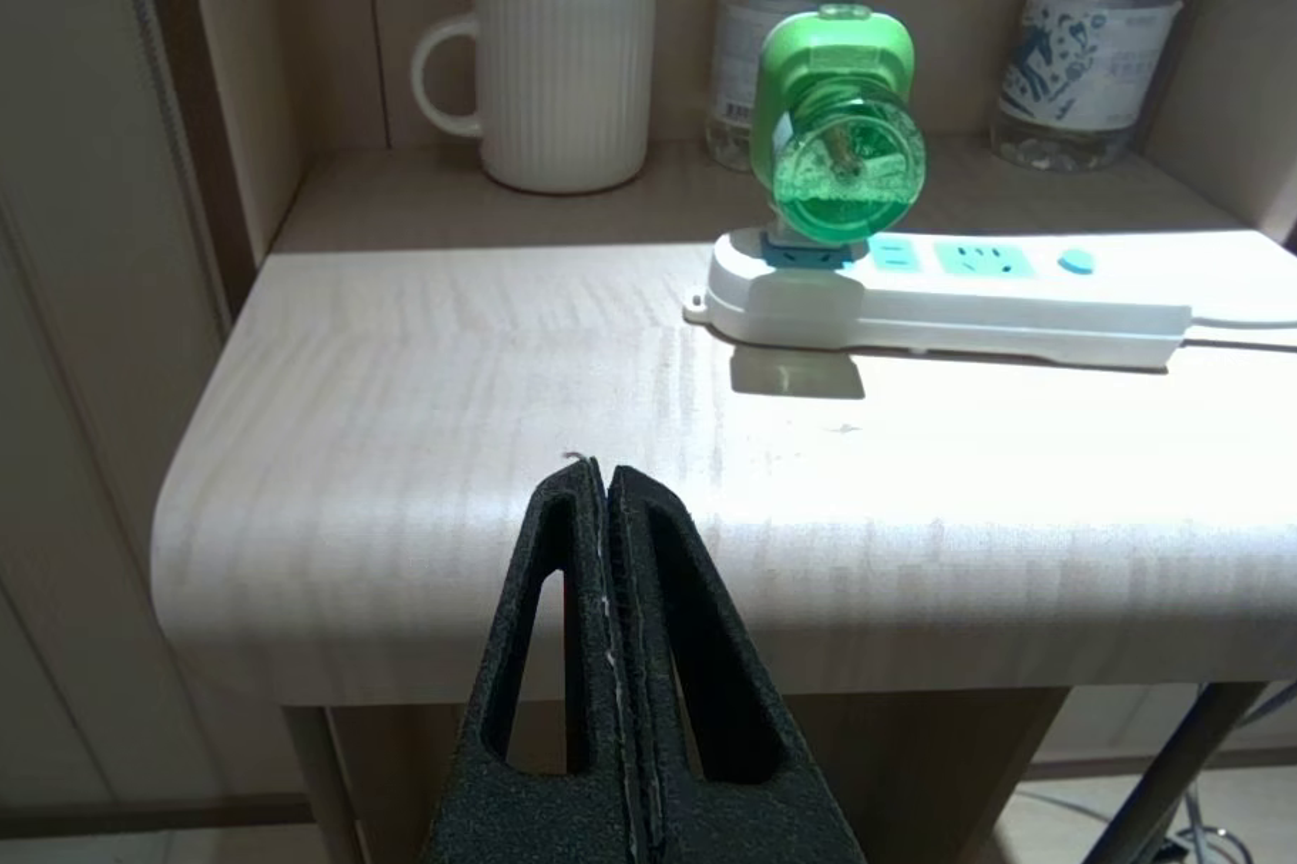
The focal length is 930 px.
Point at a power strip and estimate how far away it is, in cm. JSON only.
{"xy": [923, 293], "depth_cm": 33.4}
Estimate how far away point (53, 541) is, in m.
0.789
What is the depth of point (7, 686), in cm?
91.6
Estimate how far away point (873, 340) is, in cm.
34.7
